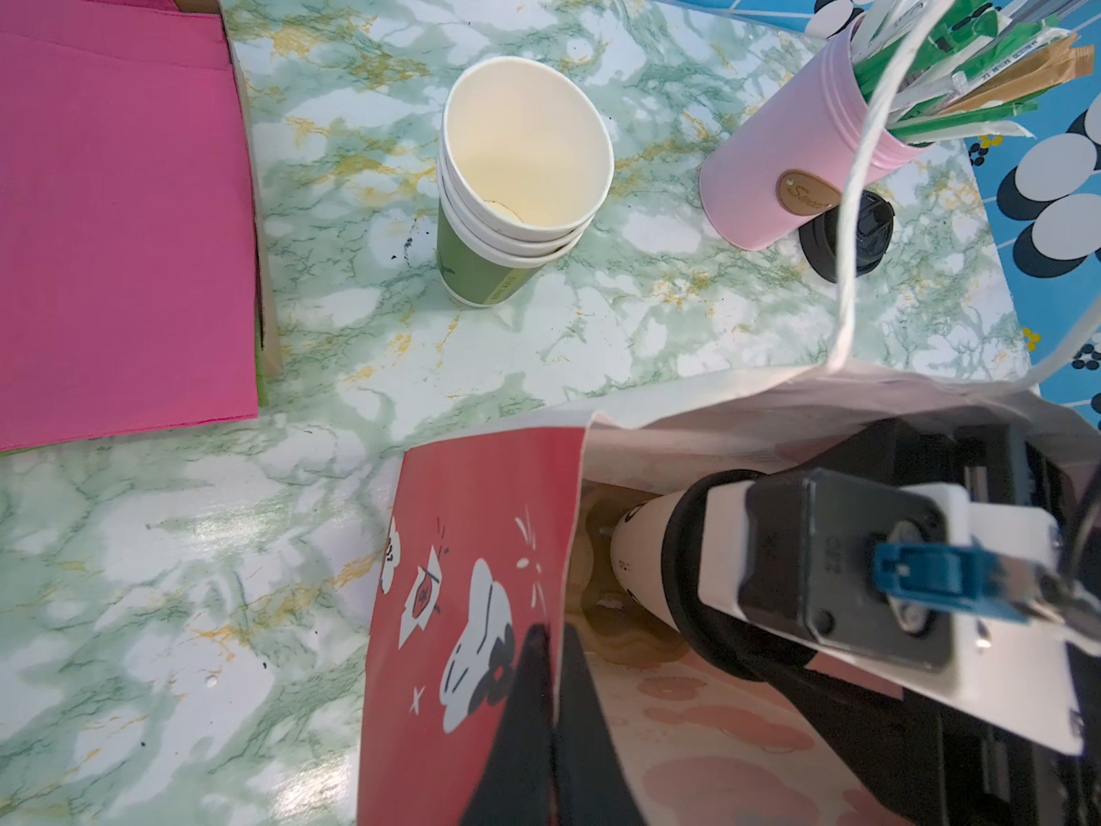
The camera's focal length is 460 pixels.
### Could you tell me the width of the paper cup seen at (x=526, y=144), in m? Roughly is fine. Just the number.
0.09

